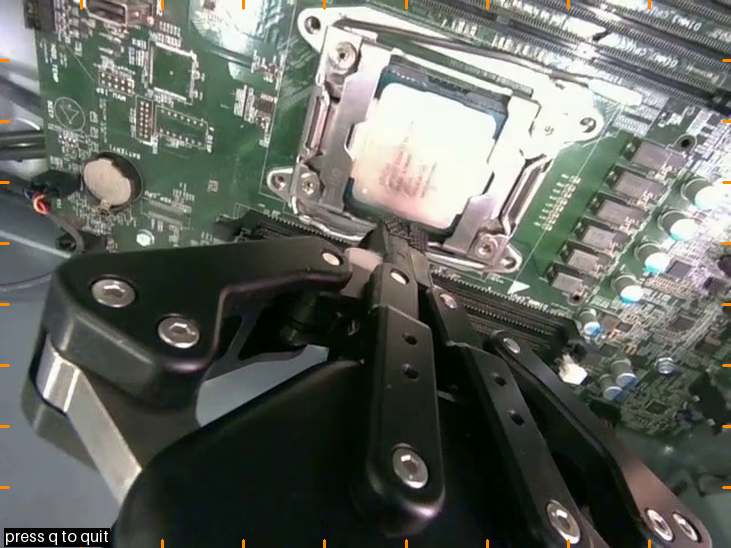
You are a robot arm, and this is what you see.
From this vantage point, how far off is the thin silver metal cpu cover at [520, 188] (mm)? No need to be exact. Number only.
156

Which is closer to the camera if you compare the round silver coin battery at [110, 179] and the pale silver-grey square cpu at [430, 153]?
pale silver-grey square cpu

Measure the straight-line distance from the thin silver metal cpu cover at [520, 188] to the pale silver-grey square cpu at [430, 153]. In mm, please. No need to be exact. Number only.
34

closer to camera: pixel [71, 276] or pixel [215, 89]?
pixel [71, 276]

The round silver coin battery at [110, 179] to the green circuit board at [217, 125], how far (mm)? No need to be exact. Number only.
51

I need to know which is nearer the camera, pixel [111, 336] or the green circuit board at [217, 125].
pixel [111, 336]

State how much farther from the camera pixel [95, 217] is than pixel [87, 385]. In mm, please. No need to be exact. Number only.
129

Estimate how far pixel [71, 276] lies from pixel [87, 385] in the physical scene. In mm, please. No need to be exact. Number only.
17

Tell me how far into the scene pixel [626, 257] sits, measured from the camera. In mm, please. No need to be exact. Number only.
169

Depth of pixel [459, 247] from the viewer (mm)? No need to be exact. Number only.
170

